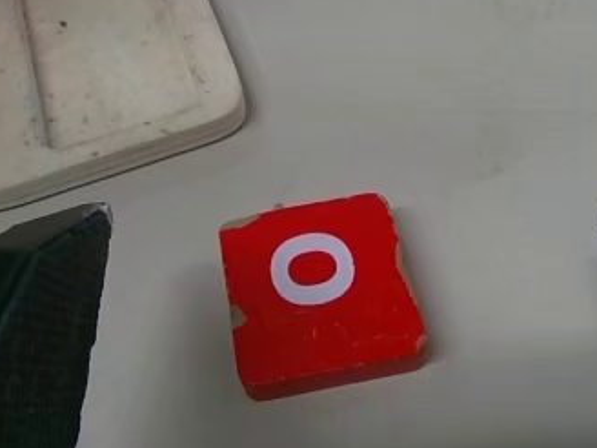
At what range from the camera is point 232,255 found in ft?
0.404

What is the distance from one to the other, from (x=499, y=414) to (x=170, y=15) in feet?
0.359

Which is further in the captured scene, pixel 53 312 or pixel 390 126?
pixel 390 126

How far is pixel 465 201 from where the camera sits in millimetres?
135

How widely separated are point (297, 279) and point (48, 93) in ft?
0.246

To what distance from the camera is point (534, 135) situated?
0.463ft

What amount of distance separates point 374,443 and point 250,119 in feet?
0.223

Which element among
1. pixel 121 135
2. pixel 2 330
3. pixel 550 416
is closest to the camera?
pixel 2 330

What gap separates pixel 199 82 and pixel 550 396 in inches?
3.54

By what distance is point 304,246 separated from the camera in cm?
12.3

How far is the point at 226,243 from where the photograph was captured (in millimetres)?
124

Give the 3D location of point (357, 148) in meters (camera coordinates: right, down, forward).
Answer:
(0.012, -0.015, 0.143)

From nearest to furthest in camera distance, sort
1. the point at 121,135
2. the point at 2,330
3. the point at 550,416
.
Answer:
the point at 2,330
the point at 550,416
the point at 121,135

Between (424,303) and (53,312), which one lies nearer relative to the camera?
(53,312)

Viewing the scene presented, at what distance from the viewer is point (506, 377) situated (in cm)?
11.8

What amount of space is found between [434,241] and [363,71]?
0.043m

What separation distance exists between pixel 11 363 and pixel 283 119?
8.9cm

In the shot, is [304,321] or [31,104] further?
[31,104]

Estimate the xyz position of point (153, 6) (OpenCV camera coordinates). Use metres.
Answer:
(-0.034, -0.052, 0.166)

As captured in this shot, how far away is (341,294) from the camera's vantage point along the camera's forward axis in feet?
0.389

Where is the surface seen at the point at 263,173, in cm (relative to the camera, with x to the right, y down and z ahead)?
(-0.7, -1.0, 14.2)

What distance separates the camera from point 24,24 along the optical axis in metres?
0.165

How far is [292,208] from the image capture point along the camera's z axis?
0.415ft
